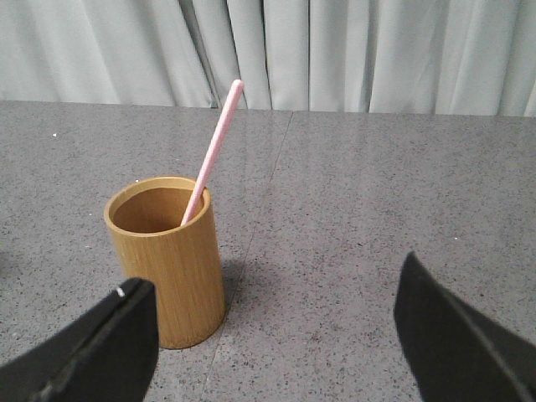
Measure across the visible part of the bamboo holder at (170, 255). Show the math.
Actual size ≈ 15.0 cm
Edge pixels: (147, 179), (205, 339)
Size in the image = √((205 - 147)² + (339 - 179)²) = 170 px
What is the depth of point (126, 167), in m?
0.631
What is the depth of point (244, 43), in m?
0.721
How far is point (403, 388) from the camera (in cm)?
32.8
